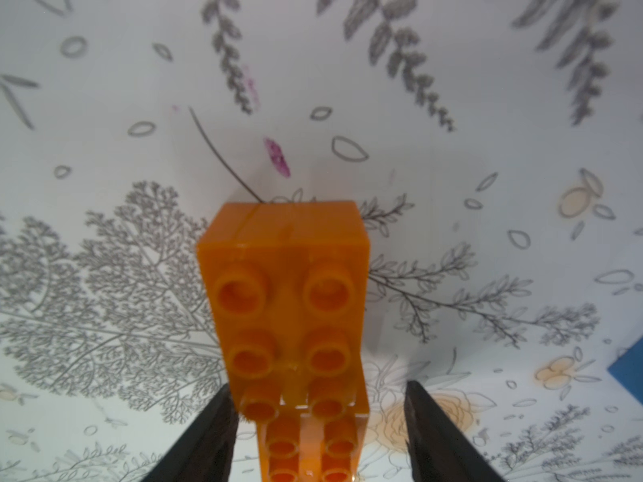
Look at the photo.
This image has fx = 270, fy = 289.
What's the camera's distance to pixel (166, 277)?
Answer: 7.2cm
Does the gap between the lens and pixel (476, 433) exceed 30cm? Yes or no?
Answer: no
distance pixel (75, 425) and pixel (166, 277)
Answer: 8.2cm
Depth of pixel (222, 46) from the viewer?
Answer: 5.0cm
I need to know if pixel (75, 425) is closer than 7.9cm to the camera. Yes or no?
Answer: no
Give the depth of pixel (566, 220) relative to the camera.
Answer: 7.0cm
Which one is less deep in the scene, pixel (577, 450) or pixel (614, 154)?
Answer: pixel (614, 154)
